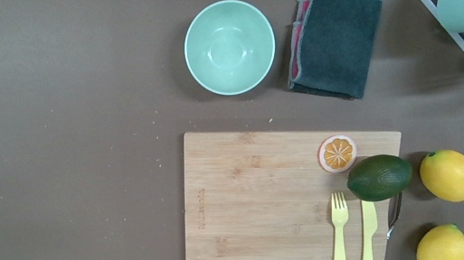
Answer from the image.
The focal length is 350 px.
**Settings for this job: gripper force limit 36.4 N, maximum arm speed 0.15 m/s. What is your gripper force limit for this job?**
My gripper force limit for this job is 36.4 N.

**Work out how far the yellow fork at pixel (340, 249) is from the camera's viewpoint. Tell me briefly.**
Looks like 56.5 cm.

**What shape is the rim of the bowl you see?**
The rim of the bowl is round.

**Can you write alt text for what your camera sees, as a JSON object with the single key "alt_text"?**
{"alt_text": "Overhead view of a table with a mint green bowl, a dark folded cloth, and a wooden cutting board with a citrus slice, a dark green avocado-like fruit and pale yellow cutlery, beside yellow lemon-like fruits."}

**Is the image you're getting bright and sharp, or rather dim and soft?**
The image is rather dim and a little soft, though the main objects are still easy to make out.

